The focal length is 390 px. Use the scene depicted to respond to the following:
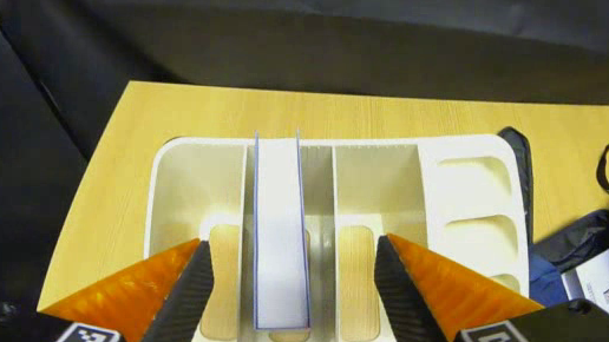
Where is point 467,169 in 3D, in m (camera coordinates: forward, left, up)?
(0.346, -0.158, -0.004)

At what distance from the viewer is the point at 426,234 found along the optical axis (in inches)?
12.63

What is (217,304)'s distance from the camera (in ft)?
1.37

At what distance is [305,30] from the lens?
0.50m

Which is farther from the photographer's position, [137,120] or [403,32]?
[137,120]

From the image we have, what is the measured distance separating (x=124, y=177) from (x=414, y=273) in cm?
49.0

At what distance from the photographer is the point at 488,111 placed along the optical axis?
1.986 ft

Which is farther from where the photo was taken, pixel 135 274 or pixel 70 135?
pixel 70 135

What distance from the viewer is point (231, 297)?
42.3 centimetres

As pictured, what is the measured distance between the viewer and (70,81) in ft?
2.13

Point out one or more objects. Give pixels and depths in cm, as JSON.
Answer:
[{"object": "white book", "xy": [280, 229], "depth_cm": 23.8}, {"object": "bookshelf", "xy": [470, 201], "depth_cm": 32.8}]

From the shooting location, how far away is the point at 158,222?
33.4 cm

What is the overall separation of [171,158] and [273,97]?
1.011 ft

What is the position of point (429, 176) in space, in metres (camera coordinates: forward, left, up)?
(0.333, -0.112, -0.009)

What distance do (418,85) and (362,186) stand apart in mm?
278

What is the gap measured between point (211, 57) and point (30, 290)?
87.3 centimetres

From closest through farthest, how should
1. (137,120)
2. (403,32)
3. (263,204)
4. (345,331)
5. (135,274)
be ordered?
(135,274)
(263,204)
(345,331)
(403,32)
(137,120)

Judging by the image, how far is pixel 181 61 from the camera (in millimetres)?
584
